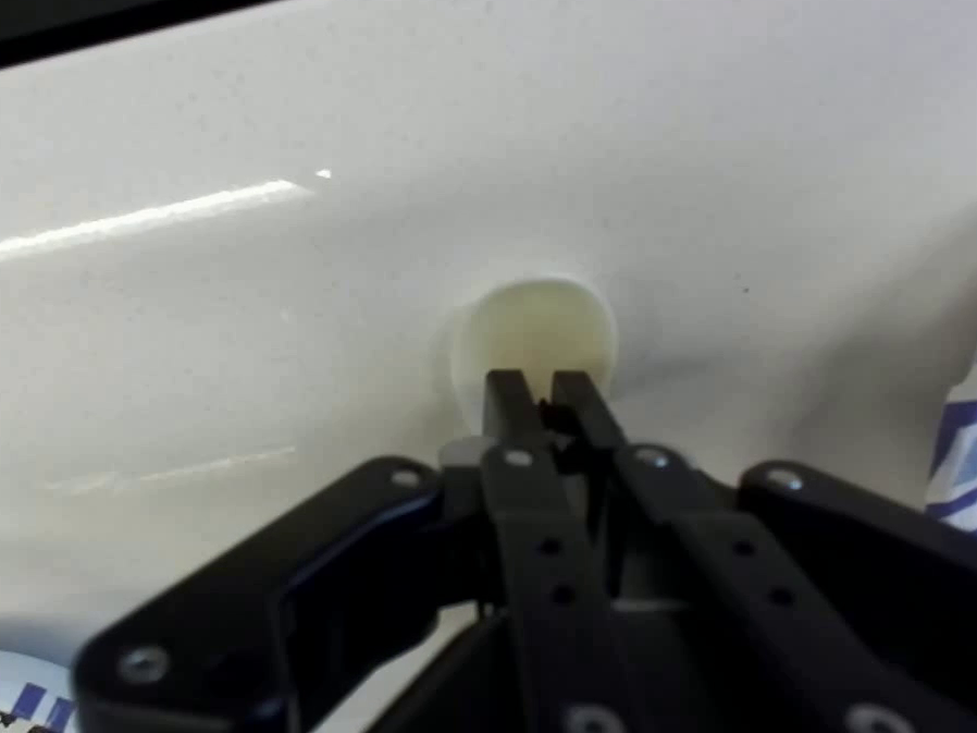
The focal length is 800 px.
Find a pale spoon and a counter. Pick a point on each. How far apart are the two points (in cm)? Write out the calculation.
Pale spoon: at (542, 324), depth ≈ 17.4 cm
Counter: at (67, 386), depth ≈ 18.8 cm
Offset across the image ≈ 11.0 cm
Depth offset = 18.8 − 17.4 = 1.4 cm
Total distance = √(offset across the image² + depth offset²) = √(11.0² + 1.4²) = 11.1 cm
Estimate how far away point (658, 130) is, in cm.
16.5
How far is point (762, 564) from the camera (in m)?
0.094
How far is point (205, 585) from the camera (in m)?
0.096
